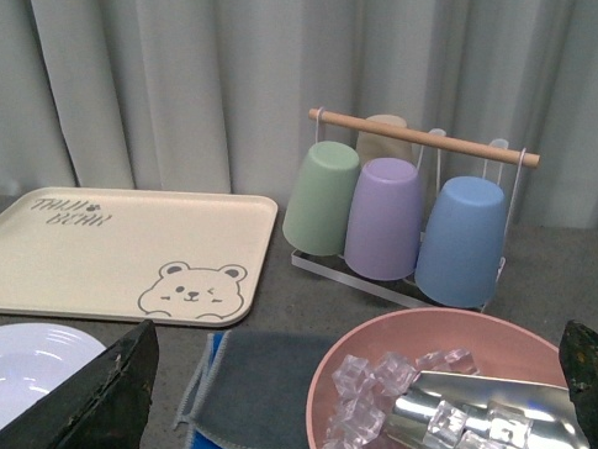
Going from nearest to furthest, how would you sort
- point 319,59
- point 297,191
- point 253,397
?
point 253,397, point 297,191, point 319,59

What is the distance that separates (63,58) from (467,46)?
515mm

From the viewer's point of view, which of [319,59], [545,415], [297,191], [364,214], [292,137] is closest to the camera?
[545,415]

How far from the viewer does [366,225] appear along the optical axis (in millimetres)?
472

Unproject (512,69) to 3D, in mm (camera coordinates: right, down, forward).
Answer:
(263, -191, 597)

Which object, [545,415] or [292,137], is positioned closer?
[545,415]

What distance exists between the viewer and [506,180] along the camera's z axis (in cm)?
49.5

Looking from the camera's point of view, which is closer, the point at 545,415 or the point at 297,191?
the point at 545,415

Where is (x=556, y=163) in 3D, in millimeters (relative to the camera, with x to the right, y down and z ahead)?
(361, -86, 677)

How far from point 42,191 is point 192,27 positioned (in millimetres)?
358

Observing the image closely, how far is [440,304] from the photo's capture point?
46.7 centimetres

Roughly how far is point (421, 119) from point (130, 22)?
39.1 cm

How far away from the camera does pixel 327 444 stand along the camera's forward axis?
31.5 centimetres

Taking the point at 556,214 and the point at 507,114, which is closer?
the point at 507,114

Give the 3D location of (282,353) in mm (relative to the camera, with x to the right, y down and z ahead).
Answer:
(-15, 121, 460)

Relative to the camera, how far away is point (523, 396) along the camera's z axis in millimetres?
312

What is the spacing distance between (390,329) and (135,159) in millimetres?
504

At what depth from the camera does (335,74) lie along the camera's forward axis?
624 millimetres

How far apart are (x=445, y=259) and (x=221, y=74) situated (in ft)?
1.273

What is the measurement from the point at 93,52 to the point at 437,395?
1.878 feet

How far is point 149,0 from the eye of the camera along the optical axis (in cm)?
57.4

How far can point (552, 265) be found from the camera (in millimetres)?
607

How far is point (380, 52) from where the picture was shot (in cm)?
62.4
